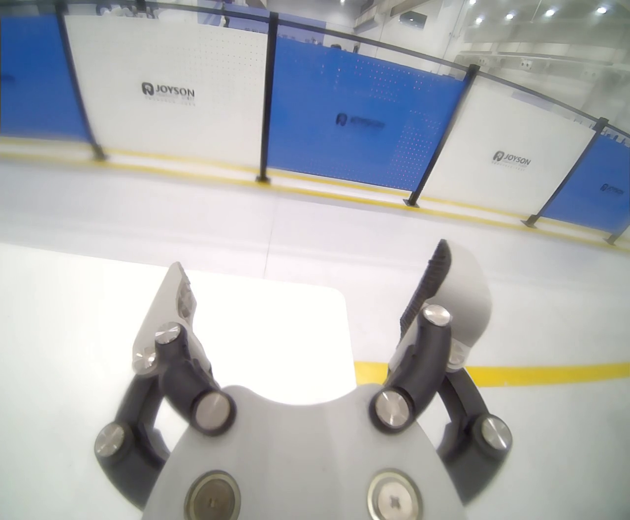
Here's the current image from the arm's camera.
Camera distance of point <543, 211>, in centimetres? 244.4
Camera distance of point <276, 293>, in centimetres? 46.8
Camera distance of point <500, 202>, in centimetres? 237.7
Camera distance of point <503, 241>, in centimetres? 203.9
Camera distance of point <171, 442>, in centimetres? 27.1
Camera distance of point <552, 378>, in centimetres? 113.5
